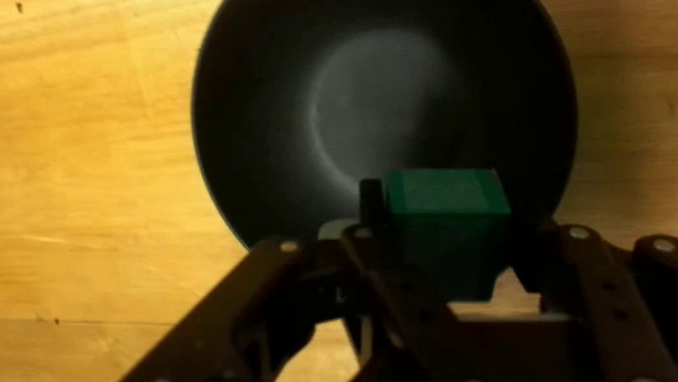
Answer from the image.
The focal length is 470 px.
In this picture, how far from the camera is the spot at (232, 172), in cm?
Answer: 26.7
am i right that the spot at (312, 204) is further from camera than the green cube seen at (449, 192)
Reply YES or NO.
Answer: YES.
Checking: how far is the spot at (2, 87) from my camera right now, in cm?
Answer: 36.8
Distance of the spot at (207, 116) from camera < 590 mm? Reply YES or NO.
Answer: YES.
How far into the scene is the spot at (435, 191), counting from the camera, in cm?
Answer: 14.5
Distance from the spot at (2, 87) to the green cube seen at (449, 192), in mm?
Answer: 372
